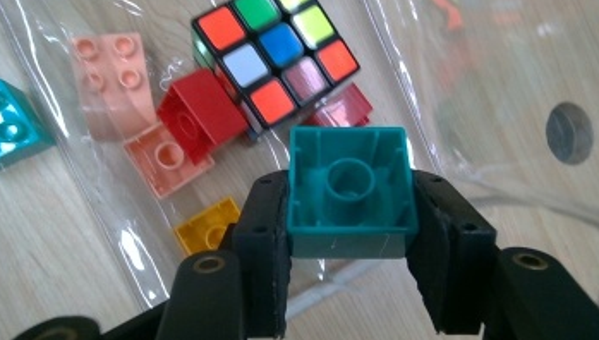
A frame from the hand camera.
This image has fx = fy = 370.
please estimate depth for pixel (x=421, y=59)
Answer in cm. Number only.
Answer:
24.7
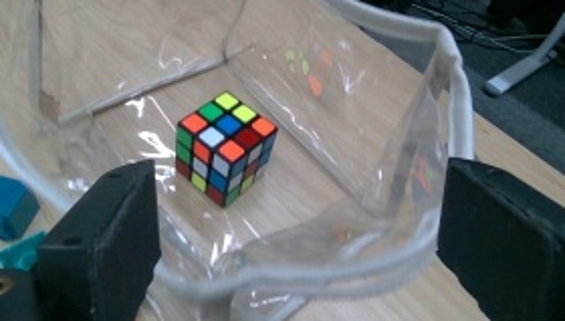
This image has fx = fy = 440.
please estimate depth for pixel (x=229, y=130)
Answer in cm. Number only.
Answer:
32.7
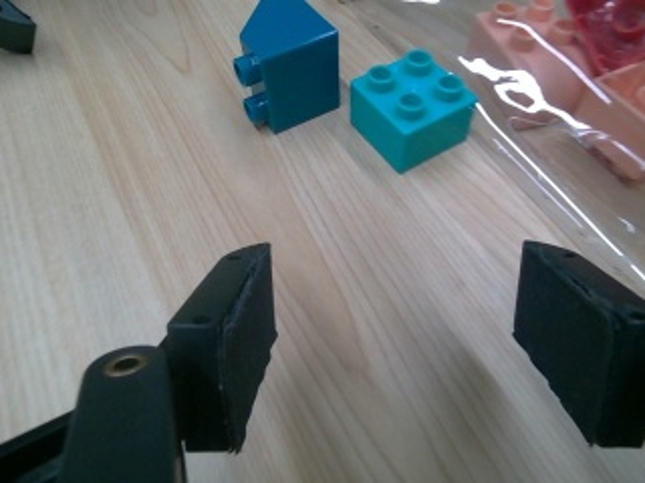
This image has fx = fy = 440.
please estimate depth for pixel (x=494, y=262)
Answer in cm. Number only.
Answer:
13.0
